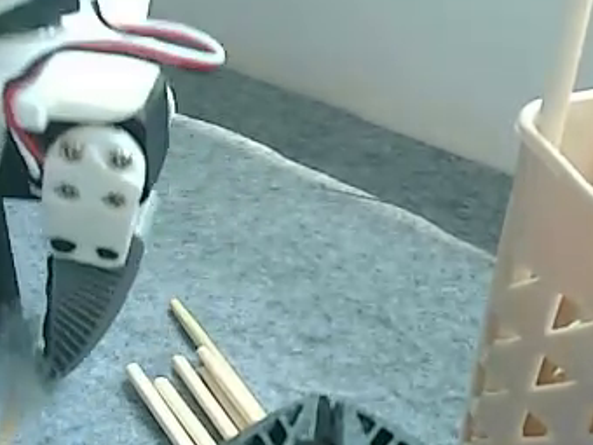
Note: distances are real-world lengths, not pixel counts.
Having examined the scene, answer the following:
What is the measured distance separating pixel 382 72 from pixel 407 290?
206mm

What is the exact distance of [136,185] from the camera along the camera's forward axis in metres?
0.182

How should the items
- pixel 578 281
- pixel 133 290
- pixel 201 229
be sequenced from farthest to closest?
pixel 201 229, pixel 133 290, pixel 578 281

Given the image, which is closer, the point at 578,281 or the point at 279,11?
the point at 578,281

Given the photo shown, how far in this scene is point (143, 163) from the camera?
0.183 metres

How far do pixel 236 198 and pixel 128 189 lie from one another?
0.843ft

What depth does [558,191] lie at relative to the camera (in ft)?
0.470

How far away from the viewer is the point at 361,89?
548 mm

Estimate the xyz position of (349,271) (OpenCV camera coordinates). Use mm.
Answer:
(26, 24, 387)

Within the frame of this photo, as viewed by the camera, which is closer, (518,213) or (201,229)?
(518,213)

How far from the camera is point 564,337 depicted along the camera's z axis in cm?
15.3

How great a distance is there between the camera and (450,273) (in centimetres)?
39.3

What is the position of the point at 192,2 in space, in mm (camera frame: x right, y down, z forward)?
(-76, -164, 611)

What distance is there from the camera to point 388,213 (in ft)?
1.444

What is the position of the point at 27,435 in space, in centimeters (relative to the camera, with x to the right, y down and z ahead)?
(-9.3, 7.4, 28.1)

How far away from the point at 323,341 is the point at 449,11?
0.812 ft

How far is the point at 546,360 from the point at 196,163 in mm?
333

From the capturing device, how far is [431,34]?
0.498 m

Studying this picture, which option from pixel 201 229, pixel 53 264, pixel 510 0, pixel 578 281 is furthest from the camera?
pixel 510 0

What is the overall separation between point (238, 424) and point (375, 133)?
0.288 meters

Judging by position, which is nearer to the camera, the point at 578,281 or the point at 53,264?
the point at 578,281

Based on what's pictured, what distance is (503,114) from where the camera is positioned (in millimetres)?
488

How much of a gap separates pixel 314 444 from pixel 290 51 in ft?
1.579
